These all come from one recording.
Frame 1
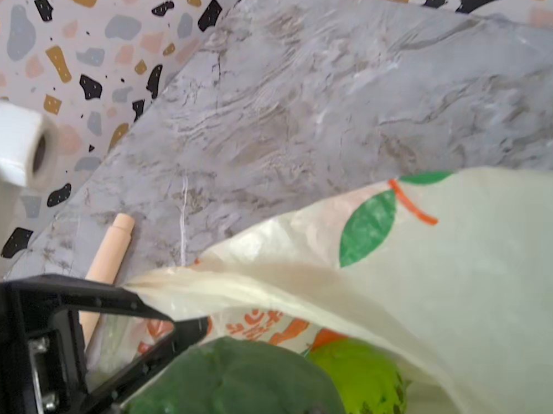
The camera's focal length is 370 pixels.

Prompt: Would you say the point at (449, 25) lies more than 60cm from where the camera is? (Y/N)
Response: N.

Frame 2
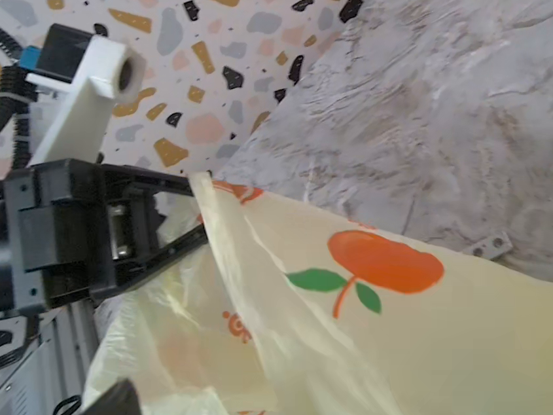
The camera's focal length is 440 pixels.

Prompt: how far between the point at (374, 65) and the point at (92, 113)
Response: Approx. 44.2cm.

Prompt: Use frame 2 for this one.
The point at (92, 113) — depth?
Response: Approx. 27.8cm.

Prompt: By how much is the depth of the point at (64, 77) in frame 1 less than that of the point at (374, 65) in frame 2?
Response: 9.8cm.

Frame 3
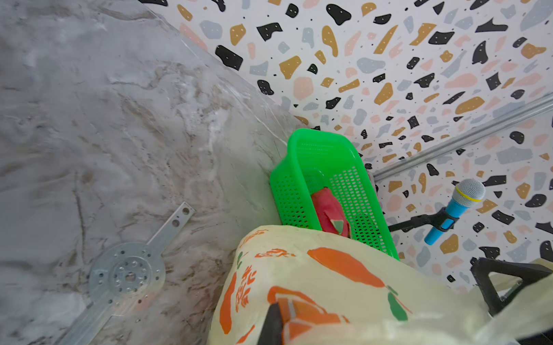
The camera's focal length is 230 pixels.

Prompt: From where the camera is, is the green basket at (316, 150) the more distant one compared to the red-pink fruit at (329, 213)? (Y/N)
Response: Y.

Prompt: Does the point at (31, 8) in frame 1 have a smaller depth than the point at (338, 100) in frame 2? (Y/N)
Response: Y.

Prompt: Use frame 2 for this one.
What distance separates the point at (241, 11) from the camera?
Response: Approx. 70.2cm.

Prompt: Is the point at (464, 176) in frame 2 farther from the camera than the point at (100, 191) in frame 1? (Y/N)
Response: N.

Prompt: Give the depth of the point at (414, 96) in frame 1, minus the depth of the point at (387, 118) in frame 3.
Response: -20.0cm.

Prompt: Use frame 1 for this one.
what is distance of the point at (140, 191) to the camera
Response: Approx. 49.4cm.

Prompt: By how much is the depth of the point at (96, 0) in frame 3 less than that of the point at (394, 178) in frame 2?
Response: 15.2cm.

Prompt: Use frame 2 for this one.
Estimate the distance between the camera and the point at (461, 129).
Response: Approx. 46.4cm.

